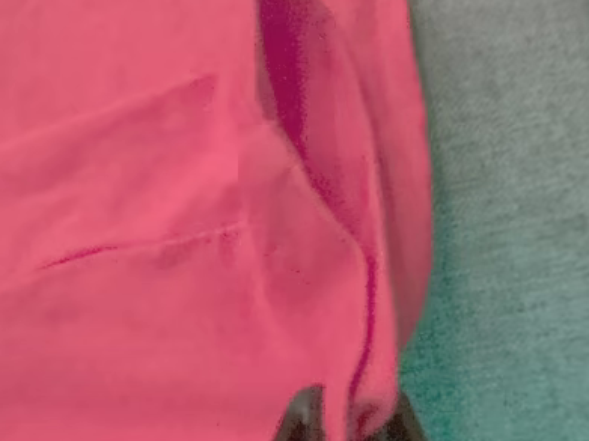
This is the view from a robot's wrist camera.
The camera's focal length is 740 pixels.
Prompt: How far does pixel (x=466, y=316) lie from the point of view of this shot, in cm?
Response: The camera is 12.3 centimetres from pixel (x=466, y=316).

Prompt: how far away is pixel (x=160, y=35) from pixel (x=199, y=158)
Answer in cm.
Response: Somewhere around 3.4 centimetres.

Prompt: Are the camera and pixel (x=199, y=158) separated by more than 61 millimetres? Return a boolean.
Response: True

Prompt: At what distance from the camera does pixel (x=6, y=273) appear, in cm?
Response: Approximately 13.7 centimetres.

